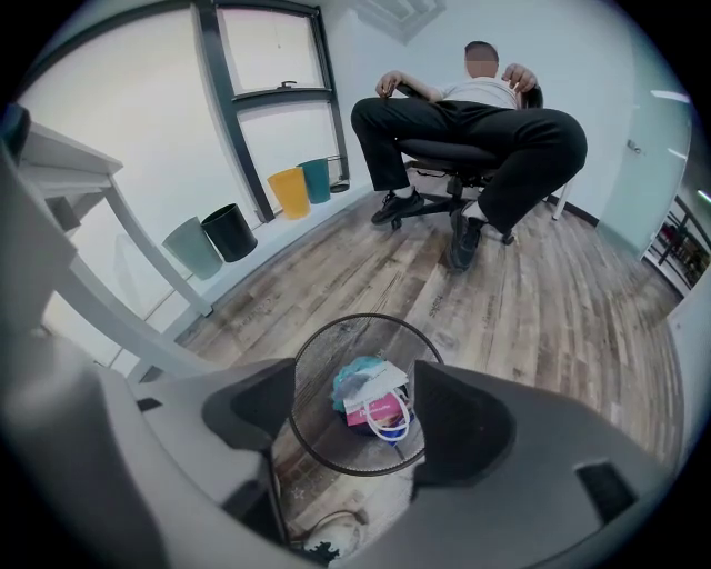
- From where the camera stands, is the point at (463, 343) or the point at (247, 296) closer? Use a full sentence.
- Between the point at (463, 343) and the point at (247, 296), the one that comes first in depth is the point at (463, 343).
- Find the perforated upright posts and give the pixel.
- The camera can't see the perforated upright posts from here.
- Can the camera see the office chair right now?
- Yes
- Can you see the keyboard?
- No
